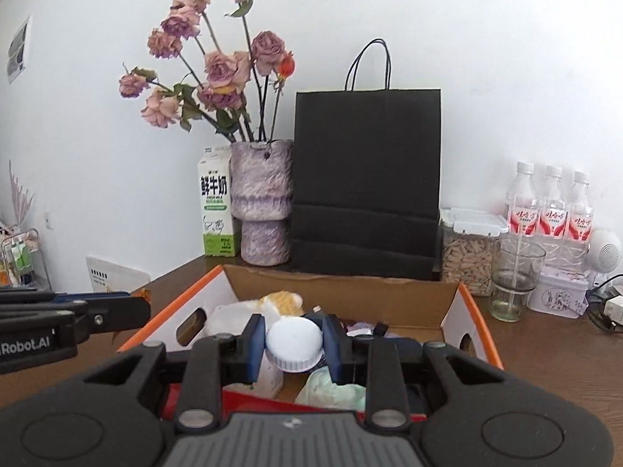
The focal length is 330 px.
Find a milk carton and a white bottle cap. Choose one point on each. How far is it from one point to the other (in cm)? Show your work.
Milk carton: pixel (221, 227), depth: about 68.7 cm
White bottle cap: pixel (294, 339), depth: about 12.3 cm
Offset in the image plane: about 17.2 cm
Depth offset = 68.7 - 12.3 = 56.4 cm
Total distance = sqrt(offset in the image plane^2 + depth offset^2) = sqrt(17.2^2 + 56.4^2) = 59.0 cm
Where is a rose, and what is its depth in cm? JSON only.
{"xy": [267, 46], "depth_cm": 44.3}
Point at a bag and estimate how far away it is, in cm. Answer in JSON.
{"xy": [365, 150], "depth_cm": 50.5}
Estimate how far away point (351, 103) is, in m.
0.50
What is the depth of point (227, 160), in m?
0.65
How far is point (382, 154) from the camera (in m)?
0.49
